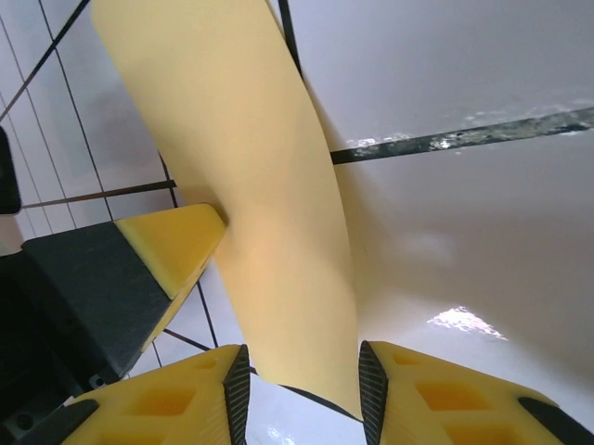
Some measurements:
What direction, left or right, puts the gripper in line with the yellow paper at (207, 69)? left
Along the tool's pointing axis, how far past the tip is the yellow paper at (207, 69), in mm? ~83 mm
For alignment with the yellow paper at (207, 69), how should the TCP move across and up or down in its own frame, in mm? left: 36 mm and up: 64 mm
